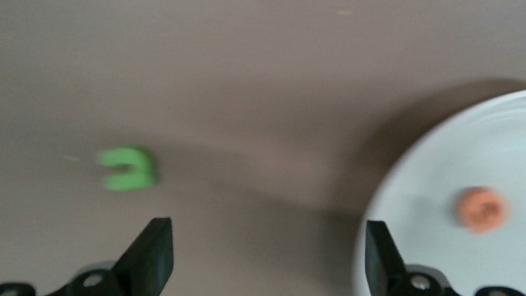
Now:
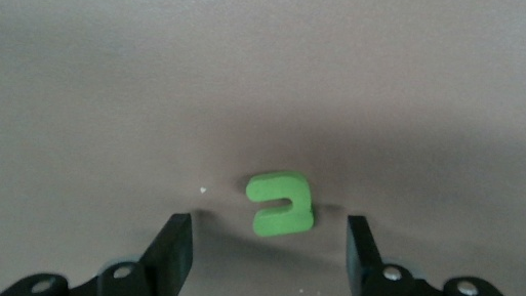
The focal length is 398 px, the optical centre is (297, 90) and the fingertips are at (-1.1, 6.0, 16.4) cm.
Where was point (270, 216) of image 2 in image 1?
[115, 176]
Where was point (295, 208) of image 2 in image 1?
[136, 171]
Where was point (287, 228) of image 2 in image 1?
[130, 185]
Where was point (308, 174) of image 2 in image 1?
[149, 147]
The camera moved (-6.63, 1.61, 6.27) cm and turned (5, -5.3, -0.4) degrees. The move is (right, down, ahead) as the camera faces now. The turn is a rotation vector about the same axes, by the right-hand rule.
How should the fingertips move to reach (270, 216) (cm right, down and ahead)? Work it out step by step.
Same point in image 1: (115, 176)
Lens distortion: small
Corrected for the turn = (115, 176) rotated by (-5, 5.3, 0.4) degrees = (154, 208)
Shift in x = 154 - 270 = -116 px
Pixels from centre = 154 - 297 = -143 px
Depth = (focal length * move right - pixels from centre * move ahead) / shift = (398 * (-6.63) - (-143) * 6.27) / (-116) = (-2638.74 - (-896.61)) / (-116) = -1742.13 / (-116) = 15.0 cm
Right of the camera = (x - centre x) * depth / focal length = (270 - 297) * 15.0 / 398 = -1.0 cm
Down from the camera = (y - centre y) * depth / focal length = (216 - 90) * 15.0 / 398 = 4.7 cm
From the fingertips = (right, down, depth) - fingertips = (-1.0, 4.7, 15.0) - (-1.1, 6.0, 16.4) = (0.1, -1.3, -1.4) cm
Would the fingertips close on that exact spot? maybe
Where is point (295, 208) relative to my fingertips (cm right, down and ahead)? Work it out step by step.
Same point in image 1: (136, 171)
Lens distortion: small
Corrected for the turn = (136, 171) rotated by (-5, 5.3, 0.4) degrees = (174, 204)
Shift in x = 174 - 295 = -121 px
Pixels from centre = 174 - 297 = -123 px
Depth = (focal length * move right - pixels from centre * move ahead) / shift = (398 * (-6.63) - (-123) * 6.27) / (-121) = (-2638.74 - (-771.21)) / (-121) = -1867.53 / (-121) = 15.4 cm
Right of the camera = (x - centre x) * depth / focal length = (295 - 297) * 15.4 / 398 = -0.1 cm
Down from the camera = (y - centre y) * depth / focal length = (208 - 90) * 15.4 / 398 = 4.6 cm
From the fingertips = (right, down, depth) - fingertips = (-0.1, 4.6, 15.4) - (-1.1, 6.0, 16.4) = (1.0, -1.4, -1.0) cm
Would the fingertips close on that exact spot? maybe
